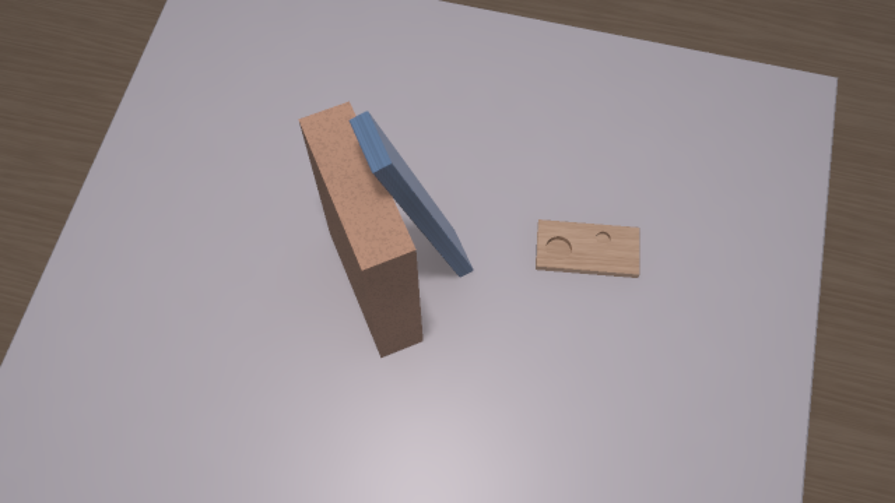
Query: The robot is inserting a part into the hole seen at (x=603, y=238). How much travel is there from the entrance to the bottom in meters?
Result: 0.005 m
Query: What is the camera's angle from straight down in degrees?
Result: 24°
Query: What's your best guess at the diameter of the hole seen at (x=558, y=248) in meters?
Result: 0.024 m
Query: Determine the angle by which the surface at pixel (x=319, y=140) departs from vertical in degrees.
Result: 90°
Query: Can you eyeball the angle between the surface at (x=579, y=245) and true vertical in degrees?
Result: 89°
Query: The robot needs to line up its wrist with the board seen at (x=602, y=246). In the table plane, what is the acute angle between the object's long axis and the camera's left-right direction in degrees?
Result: 5°
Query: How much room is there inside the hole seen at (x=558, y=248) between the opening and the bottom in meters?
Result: 0.007 m
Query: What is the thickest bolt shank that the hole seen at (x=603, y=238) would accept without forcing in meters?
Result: 0.014 m
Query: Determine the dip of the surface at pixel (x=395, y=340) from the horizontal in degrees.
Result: 90°
